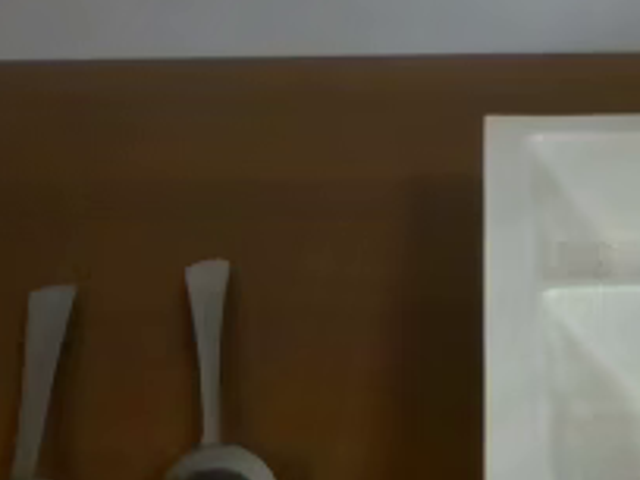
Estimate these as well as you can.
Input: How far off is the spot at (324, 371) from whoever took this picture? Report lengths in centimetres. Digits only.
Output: 38.8
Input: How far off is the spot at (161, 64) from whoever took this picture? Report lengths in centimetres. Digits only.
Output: 65.8
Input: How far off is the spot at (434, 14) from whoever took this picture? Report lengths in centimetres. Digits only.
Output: 61.2
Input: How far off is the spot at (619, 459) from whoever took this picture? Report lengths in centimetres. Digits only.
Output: 33.4
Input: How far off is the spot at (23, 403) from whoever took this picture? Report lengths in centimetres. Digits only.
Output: 39.4
